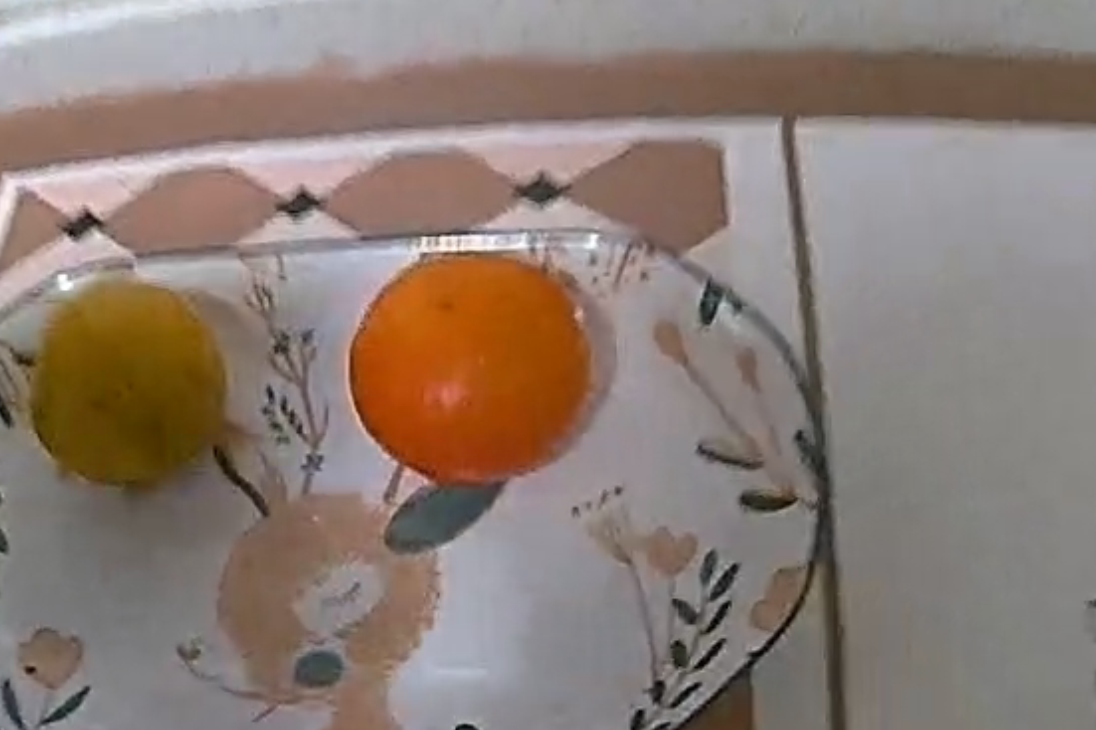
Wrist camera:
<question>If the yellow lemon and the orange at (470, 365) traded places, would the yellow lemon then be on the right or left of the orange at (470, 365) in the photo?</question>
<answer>right</answer>
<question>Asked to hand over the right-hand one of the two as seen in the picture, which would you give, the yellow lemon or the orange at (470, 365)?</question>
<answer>the orange</answer>
